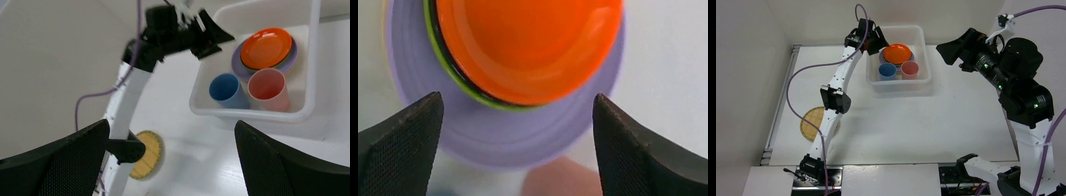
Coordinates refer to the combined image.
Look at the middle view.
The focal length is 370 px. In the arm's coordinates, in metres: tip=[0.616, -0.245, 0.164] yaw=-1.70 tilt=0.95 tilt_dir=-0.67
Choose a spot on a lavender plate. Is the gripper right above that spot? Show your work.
Lavender plate: pixel (489, 142)
Where the gripper would land: (428, 68)
Error right in the image ≈ 0.047 m
Error up in the image ≈ -0.060 m
Image right, in the arm's axes = (cos(yaw), sin(yaw)) = (cos(-1.70), sin(-1.70)) = (-0.129, -0.992)
Image up, in the arm's axes = (-sin(yaw), cos(yaw)) = (0.992, -0.129)
Move = error right * image right + error up * image up = 0.047 * (-0.129, -0.992) + (-0.060) * (0.992, -0.129) = (-0.066, -0.039) m
Goal = tip + move = (0.616, -0.245) + (-0.066, -0.039) = (0.550, -0.284) m
Length of the move = sqrt((-0.066)^2 + (-0.039)^2) = 0.077 m
Lined up (within 0.02 m)? 0.077 >= 0.02, so no
